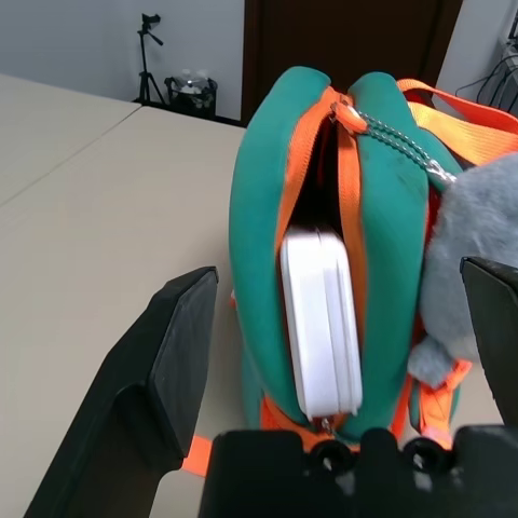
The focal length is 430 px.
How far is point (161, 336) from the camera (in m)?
0.09
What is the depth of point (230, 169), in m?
0.61
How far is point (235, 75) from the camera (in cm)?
240.7
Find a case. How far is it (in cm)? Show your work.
Position in the image: (319, 317)
Edge pixels: (310, 232), (333, 414)
Size in the image = √((333 − 310)² + (414 − 232)²) = 183 px
True size ≈ 8.2 cm
Distance = focal length × true size / size in the image = 430 × 8.2 / 183 = 19.3 cm
